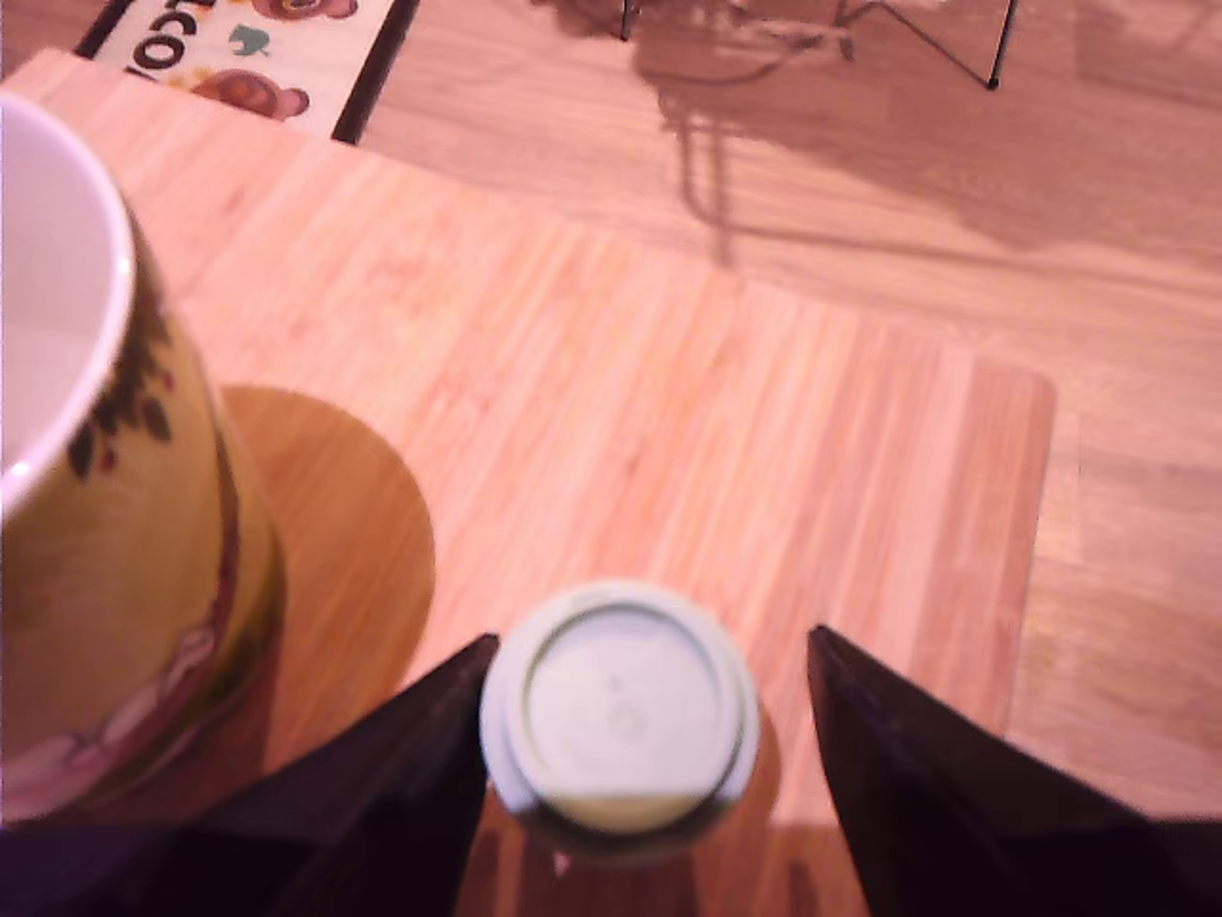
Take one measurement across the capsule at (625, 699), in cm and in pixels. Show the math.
Physical span ≈ 3.0 cm
Opposite edges: (589, 830), (657, 587)
Span in pixels = √((657 - 589)² + (830 - 587)²) = 252 px
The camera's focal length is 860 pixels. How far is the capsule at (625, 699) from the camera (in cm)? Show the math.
Distance from the camera = focal length · physical span / span in pixels = 860 · 3.0 / 252 = 10.2 cm
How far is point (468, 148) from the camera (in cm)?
122.9
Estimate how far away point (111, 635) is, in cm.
10.1
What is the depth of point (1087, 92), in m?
1.402
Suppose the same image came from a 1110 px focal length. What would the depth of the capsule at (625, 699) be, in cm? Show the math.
Distance from the camera = focal length · physical span / span in pixels = 1110 · 3.0 / 252 = 13.2 cm
